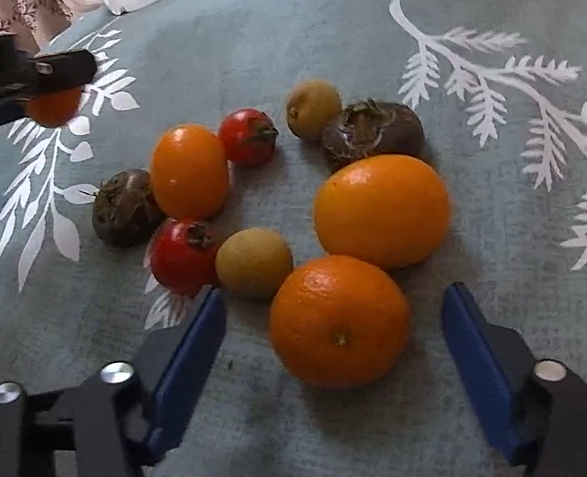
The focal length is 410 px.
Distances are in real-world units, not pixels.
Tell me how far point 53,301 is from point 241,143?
0.413ft

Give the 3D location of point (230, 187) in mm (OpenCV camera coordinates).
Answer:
(-29, -23, 188)

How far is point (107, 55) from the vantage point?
33.4 cm

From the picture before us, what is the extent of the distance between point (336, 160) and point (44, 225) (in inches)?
7.33

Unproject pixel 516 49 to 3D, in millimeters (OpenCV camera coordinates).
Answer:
(116, -96, 174)

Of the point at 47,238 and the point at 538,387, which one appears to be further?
the point at 47,238

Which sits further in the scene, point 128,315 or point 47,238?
point 47,238

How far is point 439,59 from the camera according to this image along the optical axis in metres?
0.186

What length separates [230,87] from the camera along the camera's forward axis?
233 mm

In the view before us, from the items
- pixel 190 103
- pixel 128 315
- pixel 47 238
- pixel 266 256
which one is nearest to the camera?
pixel 266 256

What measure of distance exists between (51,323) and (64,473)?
76mm

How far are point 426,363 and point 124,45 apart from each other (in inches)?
14.48

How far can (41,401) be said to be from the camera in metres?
0.073

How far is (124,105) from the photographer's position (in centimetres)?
26.7

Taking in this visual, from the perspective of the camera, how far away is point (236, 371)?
137mm

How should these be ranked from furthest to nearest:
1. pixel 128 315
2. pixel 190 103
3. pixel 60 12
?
pixel 60 12 > pixel 190 103 > pixel 128 315

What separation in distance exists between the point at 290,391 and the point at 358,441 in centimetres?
2.8

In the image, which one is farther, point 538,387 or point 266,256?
point 266,256

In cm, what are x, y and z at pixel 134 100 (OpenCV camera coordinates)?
(-11.6, -9.5, 26.6)

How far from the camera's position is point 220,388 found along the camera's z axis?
0.442 ft

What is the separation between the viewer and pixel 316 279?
110 millimetres

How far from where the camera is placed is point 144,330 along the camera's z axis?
15.8 centimetres

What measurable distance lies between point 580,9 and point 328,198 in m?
0.214
